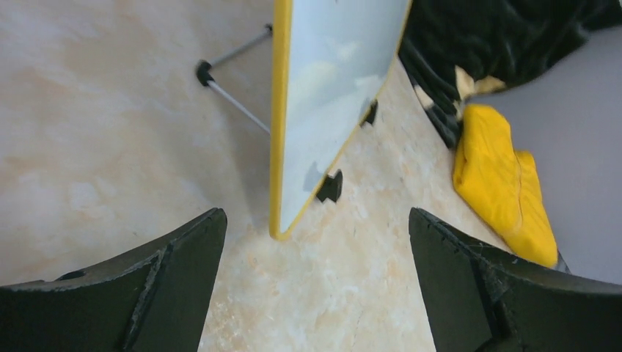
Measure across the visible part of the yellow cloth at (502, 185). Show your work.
True size ≈ 27.8 cm
Endpoints: (463, 131), (557, 259)
Size in the image = √((557 − 463)² + (259 − 131)²) = 159 px
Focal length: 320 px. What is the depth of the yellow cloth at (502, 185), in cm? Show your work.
Distance from the camera = focal length × true size ÷ size in the image = 320 × 27.8 ÷ 159 = 55.9 cm
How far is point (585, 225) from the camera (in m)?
0.72
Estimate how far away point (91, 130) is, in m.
0.20
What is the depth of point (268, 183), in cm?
27.7
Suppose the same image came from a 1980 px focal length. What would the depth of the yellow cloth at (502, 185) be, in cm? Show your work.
Distance from the camera = focal length × true size ÷ size in the image = 1980 × 27.8 ÷ 159 = 346.2 cm
